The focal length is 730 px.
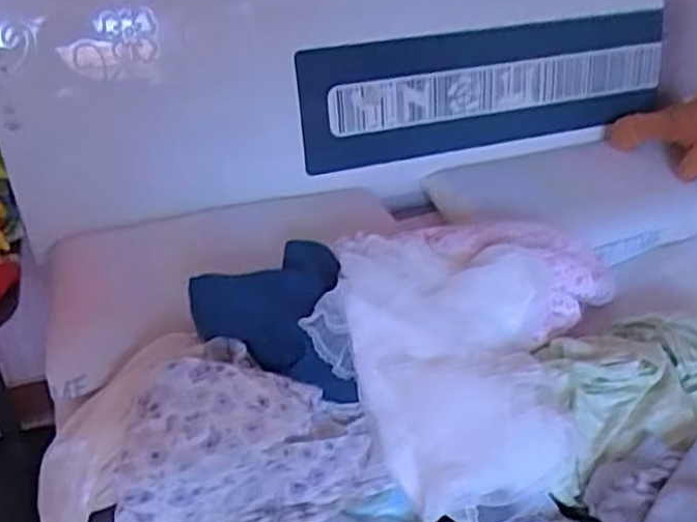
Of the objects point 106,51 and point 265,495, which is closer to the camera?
point 265,495

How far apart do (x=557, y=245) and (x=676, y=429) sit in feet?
1.438

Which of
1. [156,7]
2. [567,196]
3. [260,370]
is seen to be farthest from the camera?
[156,7]

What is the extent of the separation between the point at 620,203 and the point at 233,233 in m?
0.886

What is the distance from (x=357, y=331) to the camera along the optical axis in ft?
3.781

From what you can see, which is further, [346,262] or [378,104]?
[378,104]

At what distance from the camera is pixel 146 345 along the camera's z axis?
128.1 centimetres

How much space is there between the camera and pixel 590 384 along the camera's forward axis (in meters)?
1.131

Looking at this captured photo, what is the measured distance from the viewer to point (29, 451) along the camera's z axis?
6.387 ft

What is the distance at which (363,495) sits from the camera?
107.2 centimetres

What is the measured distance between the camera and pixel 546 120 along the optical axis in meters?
1.791

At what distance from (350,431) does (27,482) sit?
117.1 centimetres

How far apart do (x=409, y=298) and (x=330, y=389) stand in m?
0.191

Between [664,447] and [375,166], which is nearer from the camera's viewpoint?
[664,447]

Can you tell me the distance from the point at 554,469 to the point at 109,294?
3.807 feet

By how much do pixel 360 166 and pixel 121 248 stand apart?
0.581 m

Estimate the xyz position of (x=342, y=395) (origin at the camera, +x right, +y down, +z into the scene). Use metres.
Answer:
(-0.007, 0.208, 1.150)

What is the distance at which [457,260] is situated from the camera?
1.305 meters

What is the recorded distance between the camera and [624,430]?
1070 mm

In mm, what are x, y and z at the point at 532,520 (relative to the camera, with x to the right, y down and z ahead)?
(260, 367, 1026)

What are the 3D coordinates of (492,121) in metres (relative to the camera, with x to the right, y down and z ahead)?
(0.354, -0.344, 1.773)

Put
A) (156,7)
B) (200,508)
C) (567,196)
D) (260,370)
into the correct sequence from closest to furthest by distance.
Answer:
(200,508) < (260,370) < (567,196) < (156,7)

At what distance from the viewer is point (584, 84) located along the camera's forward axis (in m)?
1.772
